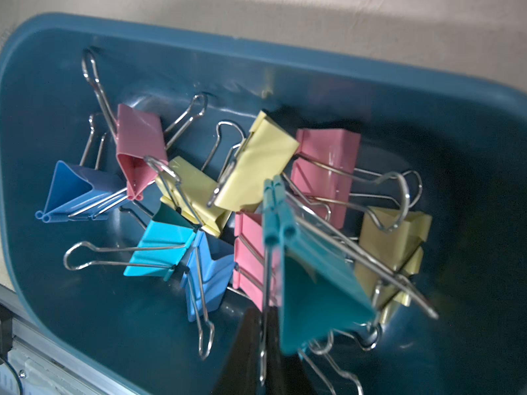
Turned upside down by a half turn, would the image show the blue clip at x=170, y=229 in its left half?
No
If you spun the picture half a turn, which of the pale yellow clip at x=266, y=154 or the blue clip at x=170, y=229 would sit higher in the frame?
The blue clip
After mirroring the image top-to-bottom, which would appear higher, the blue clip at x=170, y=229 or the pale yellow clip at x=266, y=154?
The blue clip
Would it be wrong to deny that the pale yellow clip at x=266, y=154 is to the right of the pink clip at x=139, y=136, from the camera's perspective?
Yes
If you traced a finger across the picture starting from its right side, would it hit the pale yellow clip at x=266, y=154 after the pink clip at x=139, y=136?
No
